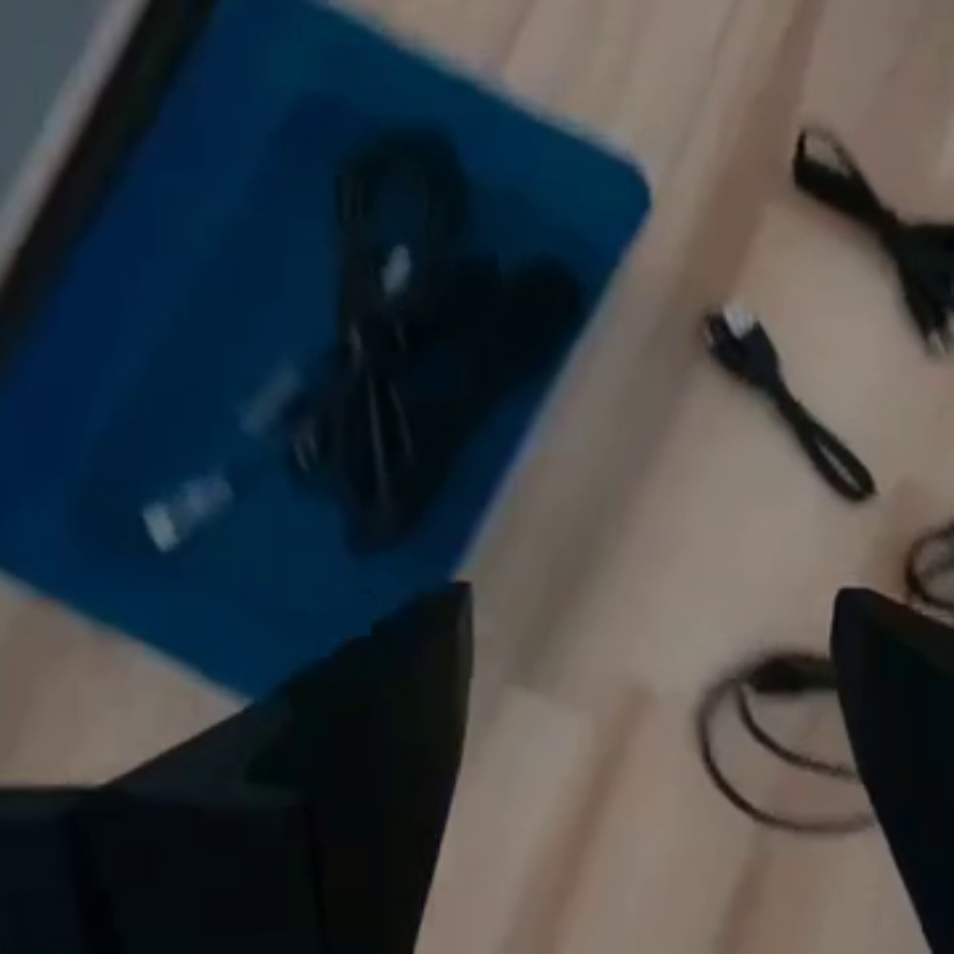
Should the jaws be shifted right to match up with the blue bin @ column 192, row 295? Yes or no?
=> no
How far does the blue bin @ column 192, row 295 lie from the point of view of this shot?
=> 0.389 m
How much should the hand move up or down, in its own frame, to line up with the blue bin @ column 192, row 295?
=> 0.004 m up
